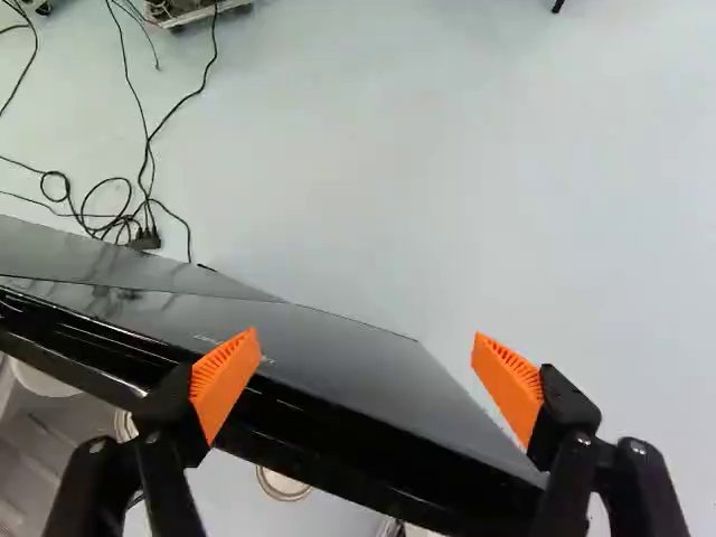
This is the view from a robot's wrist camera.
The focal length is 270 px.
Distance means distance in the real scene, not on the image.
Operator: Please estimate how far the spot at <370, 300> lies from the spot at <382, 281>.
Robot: 3.1 in
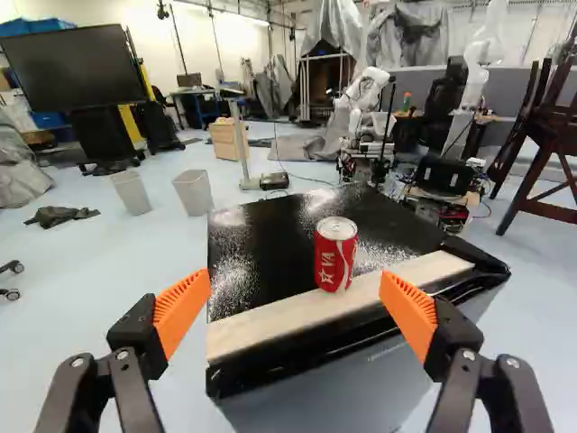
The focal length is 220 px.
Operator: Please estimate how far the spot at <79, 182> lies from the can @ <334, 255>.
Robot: 170.2 in
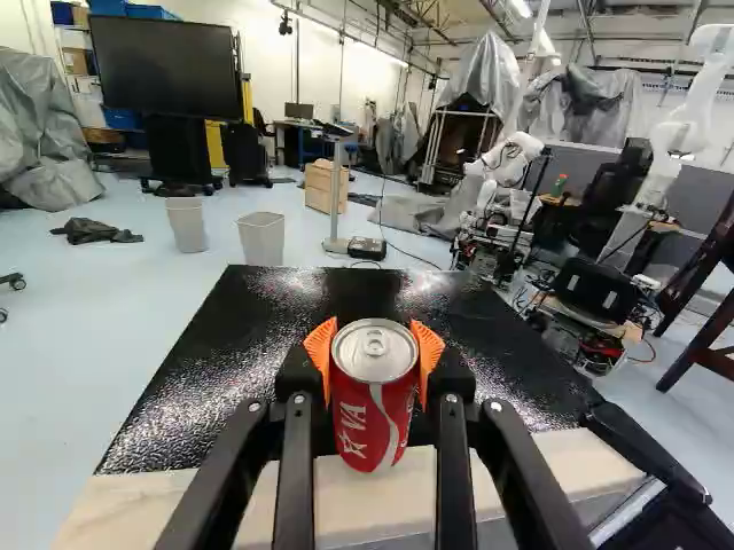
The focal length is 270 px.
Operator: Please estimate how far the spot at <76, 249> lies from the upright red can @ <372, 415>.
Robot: 117.1 in
